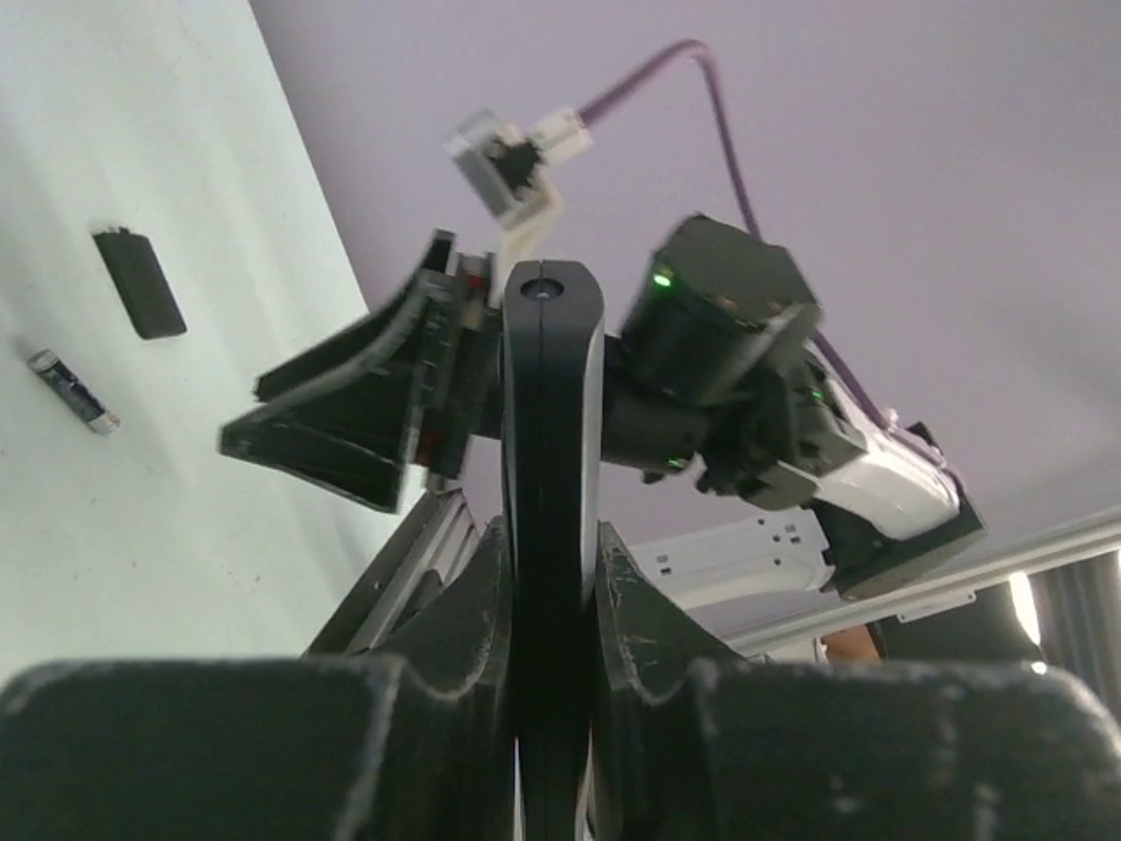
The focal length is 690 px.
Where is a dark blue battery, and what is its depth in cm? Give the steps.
Location: (44, 363)
Edges: (35, 353), (111, 430)
Apparent size = √((111 - 35)² + (430 - 353)²) = 108 px
Real size ≈ 4.4 cm
Depth = focal length · real size / apparent size = 690 · 4.4 / 108 = 28.1 cm
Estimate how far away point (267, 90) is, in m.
0.644
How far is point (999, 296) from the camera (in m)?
0.788
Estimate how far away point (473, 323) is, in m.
0.266
